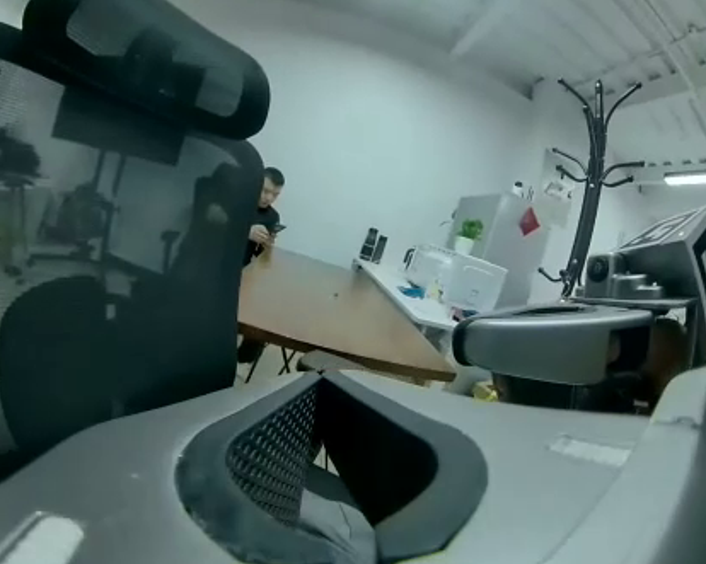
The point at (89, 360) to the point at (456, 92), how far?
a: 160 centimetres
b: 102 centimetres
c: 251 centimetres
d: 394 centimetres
c

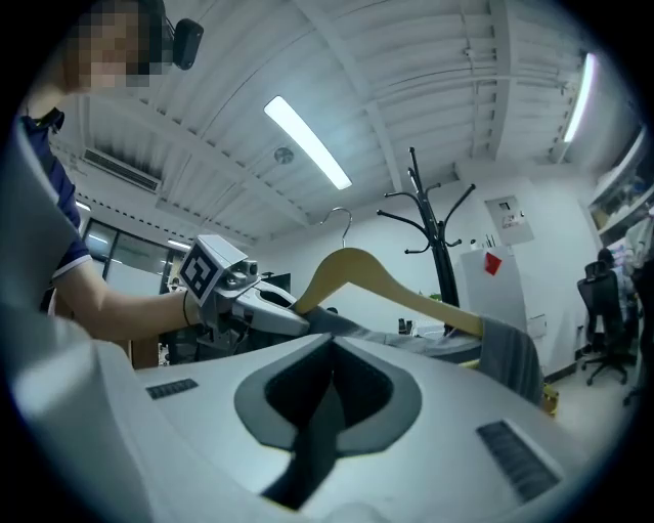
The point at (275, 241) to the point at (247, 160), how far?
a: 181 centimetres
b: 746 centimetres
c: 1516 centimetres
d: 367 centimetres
a

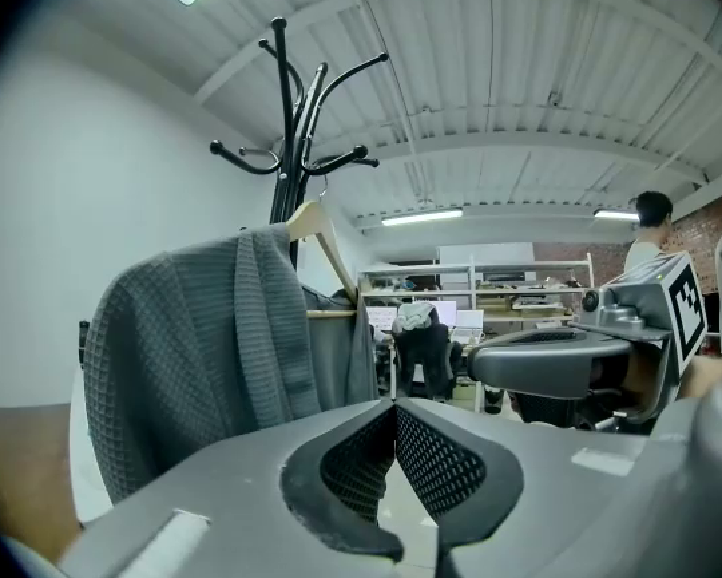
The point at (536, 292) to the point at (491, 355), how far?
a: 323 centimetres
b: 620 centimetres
a

